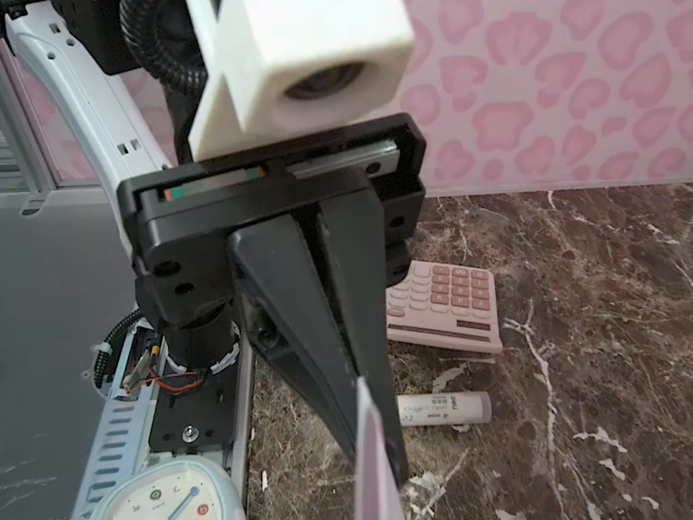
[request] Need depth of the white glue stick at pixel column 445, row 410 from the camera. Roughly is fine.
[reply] approximately 437 mm
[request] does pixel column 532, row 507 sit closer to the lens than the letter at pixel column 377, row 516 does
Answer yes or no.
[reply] no
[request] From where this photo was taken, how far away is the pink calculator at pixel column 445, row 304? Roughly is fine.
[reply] approximately 524 mm
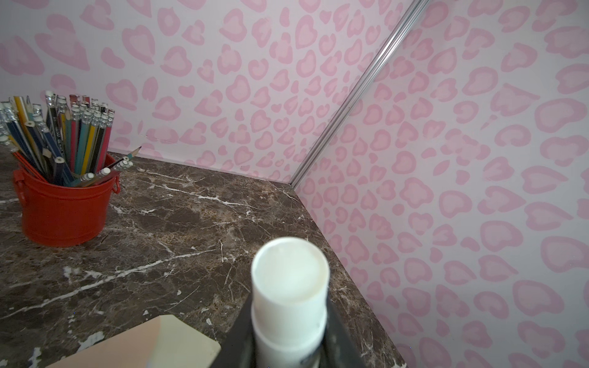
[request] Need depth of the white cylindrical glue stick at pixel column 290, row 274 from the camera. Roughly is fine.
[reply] approximately 59 mm
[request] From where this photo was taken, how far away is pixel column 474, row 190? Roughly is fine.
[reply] approximately 535 mm
